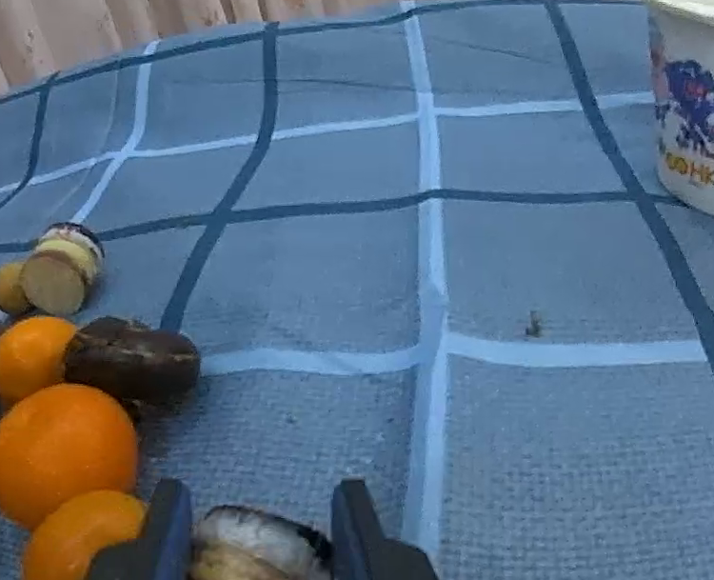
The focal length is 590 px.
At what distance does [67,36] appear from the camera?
1143mm

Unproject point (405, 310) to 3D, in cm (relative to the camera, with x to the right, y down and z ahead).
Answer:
(1.7, 0.7, 20.9)

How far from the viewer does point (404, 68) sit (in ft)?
1.242

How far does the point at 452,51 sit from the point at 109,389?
1.037 ft

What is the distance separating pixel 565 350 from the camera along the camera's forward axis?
0.186 metres

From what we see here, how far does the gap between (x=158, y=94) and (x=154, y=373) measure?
316mm

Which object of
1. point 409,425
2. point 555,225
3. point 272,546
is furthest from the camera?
point 555,225

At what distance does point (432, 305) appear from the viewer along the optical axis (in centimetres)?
20.8

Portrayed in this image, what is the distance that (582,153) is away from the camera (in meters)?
0.298

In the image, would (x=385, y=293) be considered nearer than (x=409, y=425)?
No

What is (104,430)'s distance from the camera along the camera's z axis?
14.2 cm

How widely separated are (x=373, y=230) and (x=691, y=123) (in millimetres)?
158

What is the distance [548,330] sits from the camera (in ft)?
0.635

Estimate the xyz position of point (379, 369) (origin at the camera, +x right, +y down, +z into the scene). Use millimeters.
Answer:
(7, 26, 189)

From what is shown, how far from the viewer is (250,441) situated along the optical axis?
0.171m

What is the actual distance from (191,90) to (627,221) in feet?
1.038

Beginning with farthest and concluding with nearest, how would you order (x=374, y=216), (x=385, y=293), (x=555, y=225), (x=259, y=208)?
(x=259, y=208) > (x=374, y=216) > (x=555, y=225) > (x=385, y=293)

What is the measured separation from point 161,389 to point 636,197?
22.8 centimetres

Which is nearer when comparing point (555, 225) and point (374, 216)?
point (555, 225)

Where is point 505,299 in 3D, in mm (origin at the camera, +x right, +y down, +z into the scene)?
(54, 3, 208)

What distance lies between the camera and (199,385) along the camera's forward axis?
0.194m

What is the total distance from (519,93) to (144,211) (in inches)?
9.53

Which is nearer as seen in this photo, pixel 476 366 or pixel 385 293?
pixel 476 366
